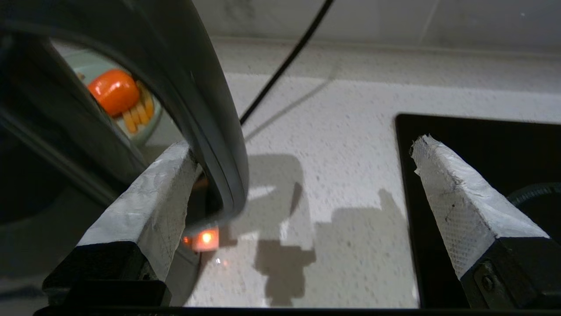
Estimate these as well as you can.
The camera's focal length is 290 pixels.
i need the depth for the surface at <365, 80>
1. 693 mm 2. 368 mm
2

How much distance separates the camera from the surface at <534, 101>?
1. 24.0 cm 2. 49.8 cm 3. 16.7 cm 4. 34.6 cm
4

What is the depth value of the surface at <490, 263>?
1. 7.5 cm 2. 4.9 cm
1

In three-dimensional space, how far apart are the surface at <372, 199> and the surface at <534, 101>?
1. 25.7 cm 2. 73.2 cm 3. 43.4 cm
1

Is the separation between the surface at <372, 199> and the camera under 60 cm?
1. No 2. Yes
2

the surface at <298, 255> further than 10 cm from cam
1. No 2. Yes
2

